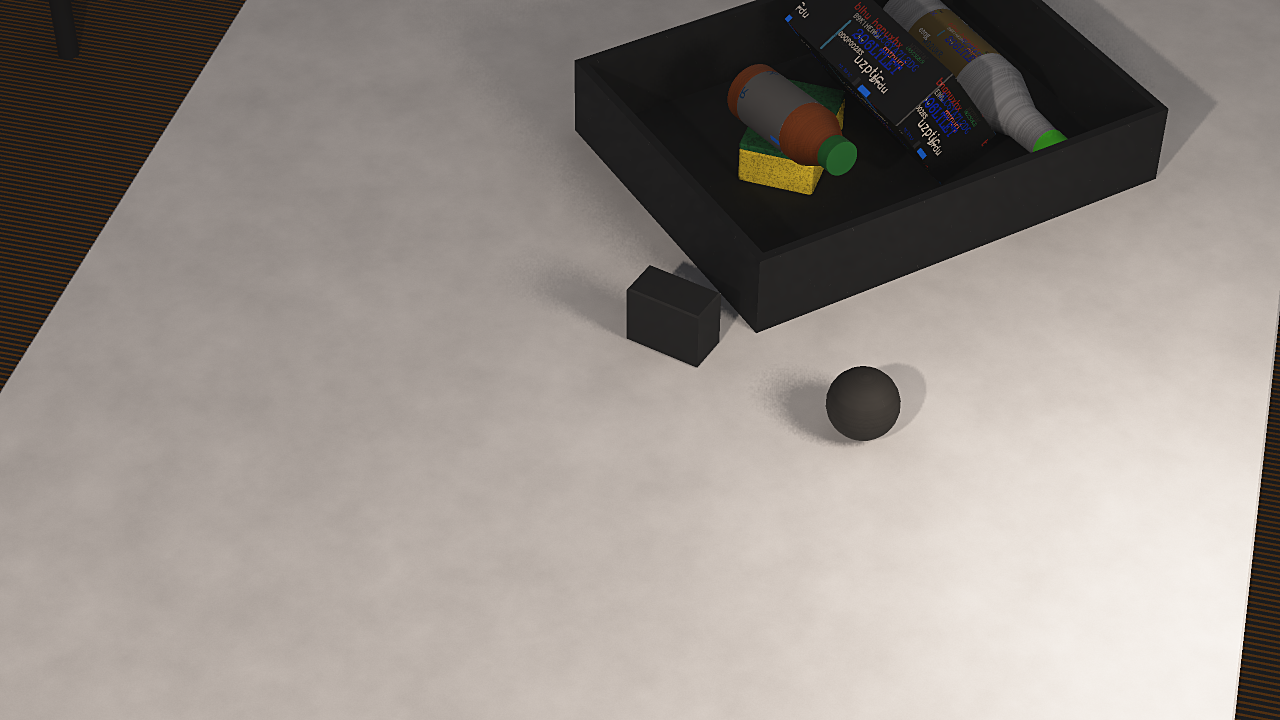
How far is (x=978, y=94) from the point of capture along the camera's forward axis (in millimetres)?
2234

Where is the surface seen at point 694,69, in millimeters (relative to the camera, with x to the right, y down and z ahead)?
(48, -254, 2289)

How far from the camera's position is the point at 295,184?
7.265 feet

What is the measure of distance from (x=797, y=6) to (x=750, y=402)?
0.449m

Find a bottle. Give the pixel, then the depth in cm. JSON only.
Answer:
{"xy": [977, 71], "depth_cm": 224.0}

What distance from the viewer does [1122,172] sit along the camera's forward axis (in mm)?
2200

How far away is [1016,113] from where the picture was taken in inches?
87.35

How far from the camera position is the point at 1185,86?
2.325 metres

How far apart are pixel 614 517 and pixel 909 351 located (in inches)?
11.63

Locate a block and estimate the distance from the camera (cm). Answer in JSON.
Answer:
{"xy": [673, 316], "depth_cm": 202.9}

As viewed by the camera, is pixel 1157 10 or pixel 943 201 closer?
pixel 943 201

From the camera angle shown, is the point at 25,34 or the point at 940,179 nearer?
the point at 940,179

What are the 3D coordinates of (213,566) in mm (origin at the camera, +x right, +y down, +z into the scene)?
(-309, 150, 1894)

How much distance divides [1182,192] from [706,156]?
405 millimetres

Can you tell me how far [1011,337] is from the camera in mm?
2081

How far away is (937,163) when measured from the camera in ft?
7.203

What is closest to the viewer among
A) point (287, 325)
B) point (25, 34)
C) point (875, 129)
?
point (287, 325)

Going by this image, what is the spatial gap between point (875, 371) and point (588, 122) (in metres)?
0.408

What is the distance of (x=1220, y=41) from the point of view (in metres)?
2.375
